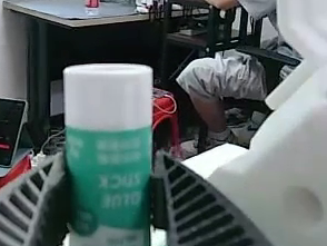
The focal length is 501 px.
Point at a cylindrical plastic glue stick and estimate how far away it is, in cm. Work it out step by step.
Pixel: (108, 213)
Endpoints: (70, 198), (149, 198)
Size in the image = 149 − 70 = 79 px
Actual size ≈ 1.8 cm
Depth = focal length × actual size / size in the image = 501 × 1.8 / 79 = 11.4 cm
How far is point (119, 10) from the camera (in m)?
2.067
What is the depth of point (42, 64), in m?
2.225
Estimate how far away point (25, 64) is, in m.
2.439
